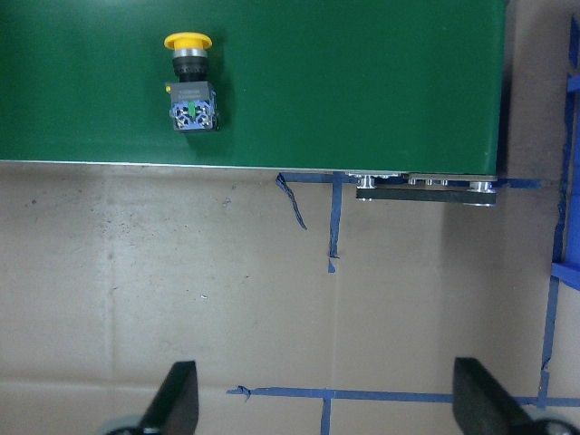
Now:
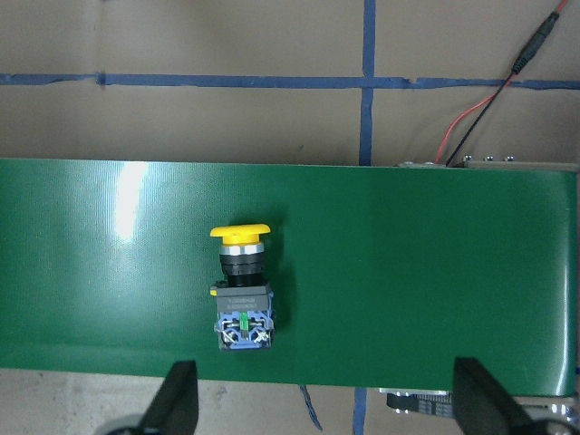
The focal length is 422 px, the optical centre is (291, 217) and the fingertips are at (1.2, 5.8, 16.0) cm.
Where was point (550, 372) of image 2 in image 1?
[477, 154]
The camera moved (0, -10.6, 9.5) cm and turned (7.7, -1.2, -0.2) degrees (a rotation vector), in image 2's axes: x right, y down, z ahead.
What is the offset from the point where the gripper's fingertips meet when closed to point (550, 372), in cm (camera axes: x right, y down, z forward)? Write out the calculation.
Match in image 1: (477, 154)
Lens distortion: small
Corrected for the turn = (477, 154) rotated by (-7.7, 1.2, 0.2) degrees = (486, 212)
Disparity in y = 212 - 372 = -160 px
Pixels from centre = 212 - 217 = -5 px
Depth = (focal length * move down - pixels from centre * move ahead) / disparity = (422 * (-10.6) - (-5) * 9.5) / (-160) = (-4473.2 - (-47.5)) / (-160) = -4425.7 / (-160) = 27.7 cm
Right of the camera = (x - centre x) * depth / focal length = (550 - 291) * 27.7 / 422 = 17.0 cm
Down from the camera = (y - centre y) * depth / focal length = (372 - 217) * 27.7 / 422 = 10.2 cm
From the fingertips = (right, down, depth) - fingertips = (17.0, 10.2, 27.7) - (1.2, 5.8, 16.0) = (15.8, 4.4, 11.7) cm
Is that point where the fingertips would close? no
